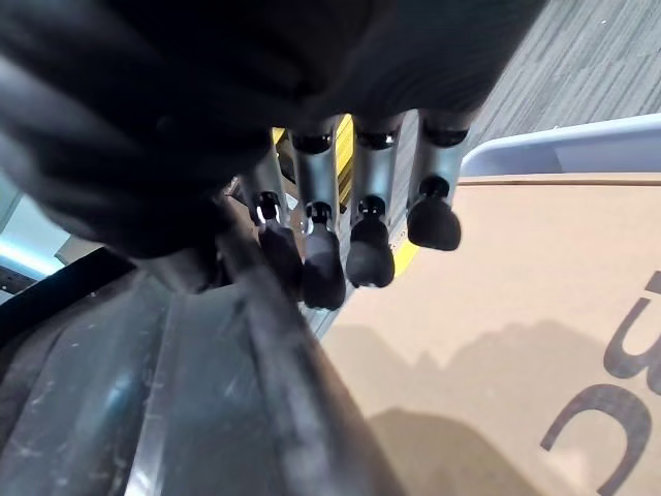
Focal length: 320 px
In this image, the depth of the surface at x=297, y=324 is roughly 98 mm.
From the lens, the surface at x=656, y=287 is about 200 mm away.
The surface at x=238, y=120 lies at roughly 61 mm from the camera.
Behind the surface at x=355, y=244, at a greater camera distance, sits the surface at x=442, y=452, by 133 mm.
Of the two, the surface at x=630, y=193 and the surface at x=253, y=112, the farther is the surface at x=630, y=193.
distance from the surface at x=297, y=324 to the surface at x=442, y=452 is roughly 220 mm
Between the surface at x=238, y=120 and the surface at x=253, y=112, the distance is 3 mm.
